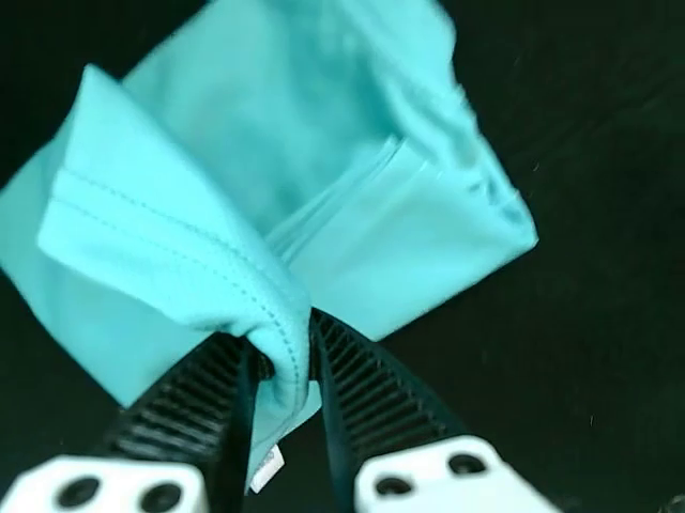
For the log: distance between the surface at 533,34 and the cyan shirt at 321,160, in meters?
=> Approximately 0.089 m.
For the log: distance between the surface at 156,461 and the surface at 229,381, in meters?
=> Approximately 0.023 m.
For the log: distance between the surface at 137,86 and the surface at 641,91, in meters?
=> Approximately 0.186 m.
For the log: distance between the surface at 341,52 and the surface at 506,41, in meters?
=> Approximately 0.061 m.
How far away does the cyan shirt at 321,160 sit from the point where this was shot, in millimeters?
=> Approximately 176 mm.
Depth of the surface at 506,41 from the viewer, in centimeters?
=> Approximately 17.7 cm.
